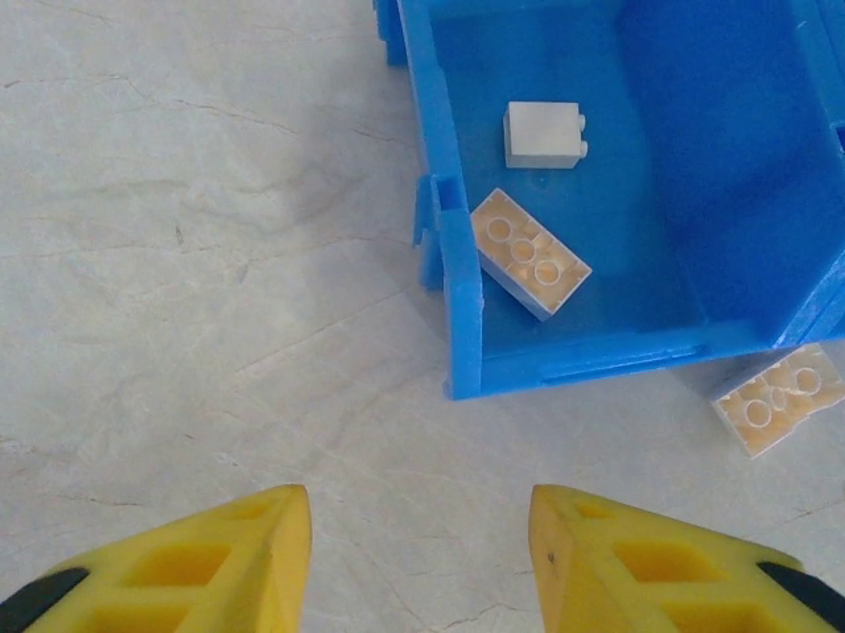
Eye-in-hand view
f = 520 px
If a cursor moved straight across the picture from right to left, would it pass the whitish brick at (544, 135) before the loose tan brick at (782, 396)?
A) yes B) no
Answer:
B
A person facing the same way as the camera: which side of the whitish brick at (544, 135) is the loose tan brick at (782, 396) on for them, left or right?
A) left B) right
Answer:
B
